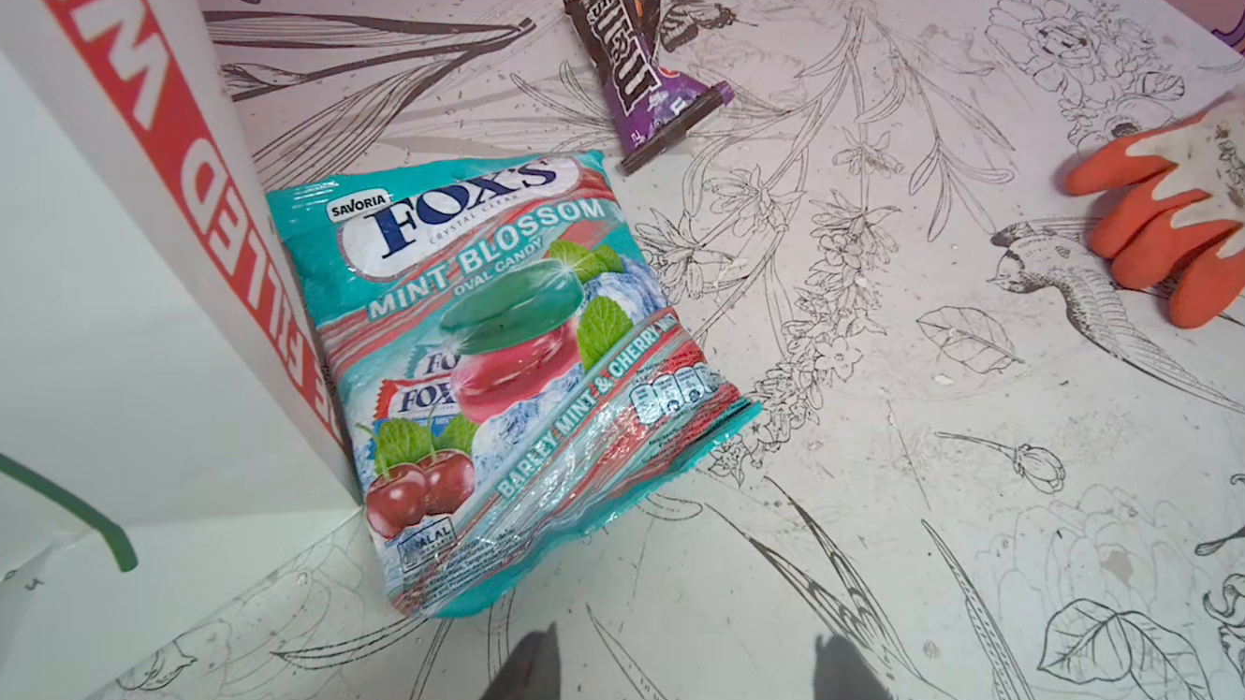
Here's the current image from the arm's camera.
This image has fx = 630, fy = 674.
The physical width of the teal packet near (534, 392) comes out to 114 millimetres.
